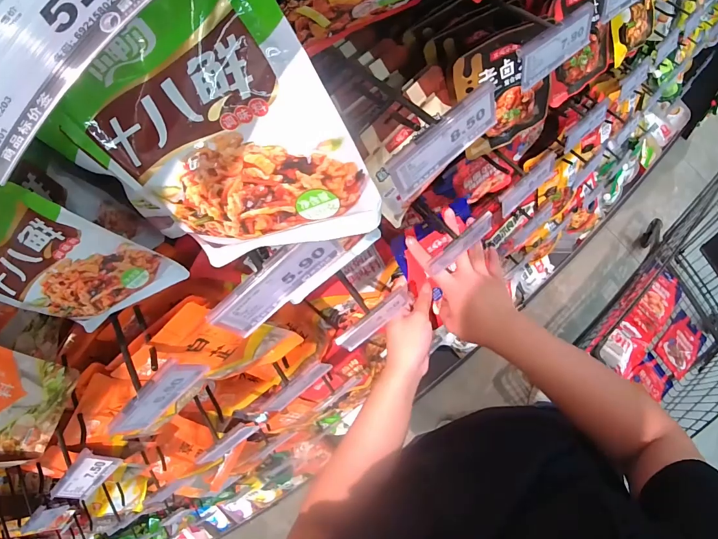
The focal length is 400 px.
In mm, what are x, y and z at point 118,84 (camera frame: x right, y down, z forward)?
(-118, -93, 155)

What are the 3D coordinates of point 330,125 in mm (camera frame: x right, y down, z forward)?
(-14, -70, 184)

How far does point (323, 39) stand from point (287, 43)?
166mm

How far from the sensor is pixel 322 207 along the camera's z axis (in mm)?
220

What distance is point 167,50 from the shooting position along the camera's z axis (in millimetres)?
147

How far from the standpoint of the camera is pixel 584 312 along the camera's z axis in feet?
4.38

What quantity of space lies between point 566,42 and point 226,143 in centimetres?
27.2

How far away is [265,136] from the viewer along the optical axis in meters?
0.19

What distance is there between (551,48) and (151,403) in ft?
1.38

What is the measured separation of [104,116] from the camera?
168 millimetres

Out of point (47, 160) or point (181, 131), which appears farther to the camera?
point (47, 160)

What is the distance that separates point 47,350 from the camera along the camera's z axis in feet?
1.03

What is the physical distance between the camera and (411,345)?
1.584ft

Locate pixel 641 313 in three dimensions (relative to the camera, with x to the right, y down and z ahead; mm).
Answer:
(769, 109, 881)

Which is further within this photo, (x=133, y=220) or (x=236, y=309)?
(x=133, y=220)

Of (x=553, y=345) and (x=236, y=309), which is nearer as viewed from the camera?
(x=236, y=309)

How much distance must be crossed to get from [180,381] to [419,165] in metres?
0.24

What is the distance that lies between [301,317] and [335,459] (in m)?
0.24

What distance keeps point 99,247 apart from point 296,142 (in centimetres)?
16.5

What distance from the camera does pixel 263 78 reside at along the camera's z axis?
0.17 metres

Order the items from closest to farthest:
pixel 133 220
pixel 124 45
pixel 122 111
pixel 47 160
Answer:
pixel 124 45 → pixel 122 111 → pixel 47 160 → pixel 133 220

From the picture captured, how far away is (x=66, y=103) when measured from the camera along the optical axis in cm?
16.2

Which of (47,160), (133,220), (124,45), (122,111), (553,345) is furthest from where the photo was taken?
(553,345)
